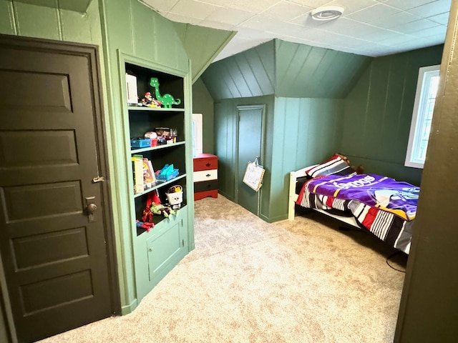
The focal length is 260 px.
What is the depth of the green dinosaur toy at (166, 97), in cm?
216.6
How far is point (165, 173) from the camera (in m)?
2.296
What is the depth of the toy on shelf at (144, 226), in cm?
202.0
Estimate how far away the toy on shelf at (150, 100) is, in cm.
202.3
